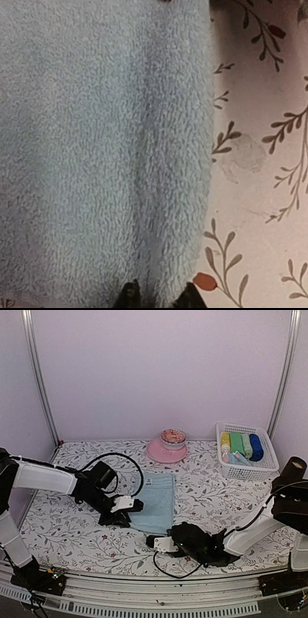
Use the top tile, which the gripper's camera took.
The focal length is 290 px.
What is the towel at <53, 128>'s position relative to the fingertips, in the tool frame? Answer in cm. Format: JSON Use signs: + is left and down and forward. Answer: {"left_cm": 4.7, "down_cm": -4.4, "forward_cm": 4.9}
